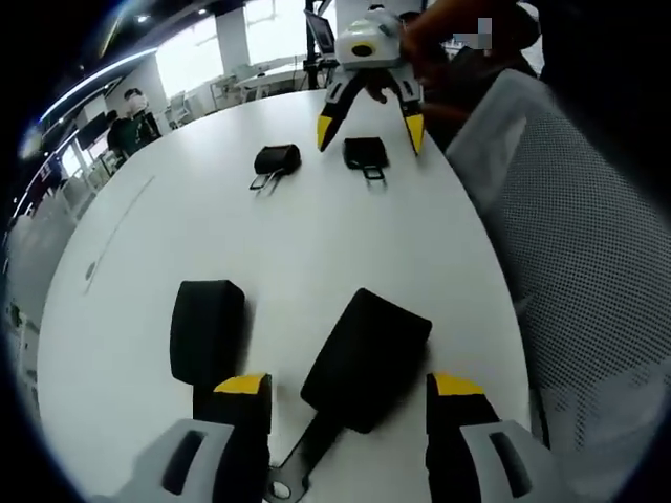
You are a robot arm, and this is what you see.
Pixel (276,440) has a depth from the camera of 102 mm.
Measured from the camera, pixel (414,232) is 187 mm away.
The camera depth at pixel (261,367) is 130 mm.
The camera depth at pixel (464,157) is 245 mm.
From the viewpoint of this photo, pixel (199,156) is 317 mm away.
The z-distance from the camera to pixel (505,316) is 140 mm.
A straight line from pixel (276,440) to pixel (414,232) would be 193 mm long.
